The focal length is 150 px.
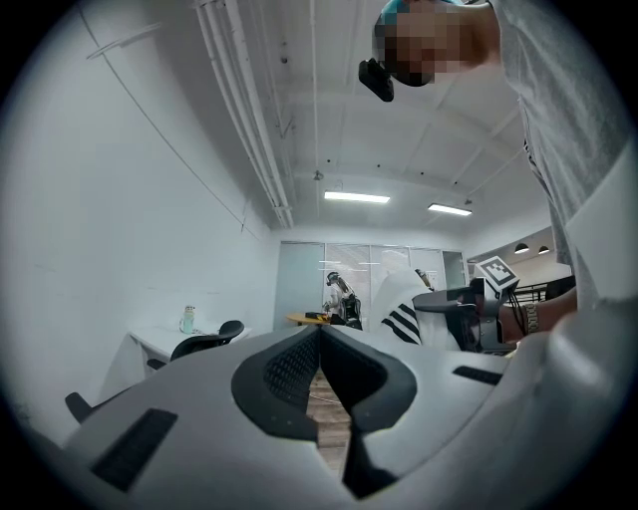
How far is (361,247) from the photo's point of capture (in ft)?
11.892

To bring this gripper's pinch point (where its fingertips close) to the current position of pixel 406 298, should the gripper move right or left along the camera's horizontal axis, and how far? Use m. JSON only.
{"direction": "right", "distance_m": 0.161}

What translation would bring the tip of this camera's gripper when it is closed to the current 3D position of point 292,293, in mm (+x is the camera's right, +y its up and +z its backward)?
(-579, -856, -3201)

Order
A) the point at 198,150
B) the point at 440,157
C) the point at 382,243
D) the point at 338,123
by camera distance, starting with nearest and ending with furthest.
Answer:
1. the point at 198,150
2. the point at 338,123
3. the point at 440,157
4. the point at 382,243

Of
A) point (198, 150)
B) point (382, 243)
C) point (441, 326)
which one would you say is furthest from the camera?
point (382, 243)

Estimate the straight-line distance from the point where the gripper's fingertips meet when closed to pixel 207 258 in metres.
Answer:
1.841

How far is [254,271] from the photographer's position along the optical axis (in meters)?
2.754

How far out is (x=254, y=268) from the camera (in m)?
2.753

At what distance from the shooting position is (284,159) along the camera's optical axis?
223.4 cm

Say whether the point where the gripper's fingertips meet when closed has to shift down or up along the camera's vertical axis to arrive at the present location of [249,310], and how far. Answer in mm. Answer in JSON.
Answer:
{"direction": "down", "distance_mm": 976}

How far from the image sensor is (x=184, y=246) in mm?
1129

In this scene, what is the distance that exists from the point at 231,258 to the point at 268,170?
53.87 inches

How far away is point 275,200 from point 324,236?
5.019 ft

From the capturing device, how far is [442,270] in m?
3.463

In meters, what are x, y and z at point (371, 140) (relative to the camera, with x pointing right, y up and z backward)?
(0.992, 2.090, -2.322)

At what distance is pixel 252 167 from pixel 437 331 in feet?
10.207

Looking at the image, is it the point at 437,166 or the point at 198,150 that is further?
the point at 437,166

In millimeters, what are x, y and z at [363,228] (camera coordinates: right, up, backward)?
(1169, 637, -3742)

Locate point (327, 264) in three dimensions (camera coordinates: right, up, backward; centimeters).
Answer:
(22.5, -26.3, -350.2)

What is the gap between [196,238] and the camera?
1288mm

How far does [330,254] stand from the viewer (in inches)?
140.41

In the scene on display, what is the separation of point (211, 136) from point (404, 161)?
340.6 cm

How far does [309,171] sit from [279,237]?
1.694 meters

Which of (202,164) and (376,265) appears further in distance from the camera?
(376,265)

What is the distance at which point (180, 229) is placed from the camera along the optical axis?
106.7cm

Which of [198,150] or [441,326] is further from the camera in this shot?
[198,150]

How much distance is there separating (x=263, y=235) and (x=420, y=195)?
3919mm
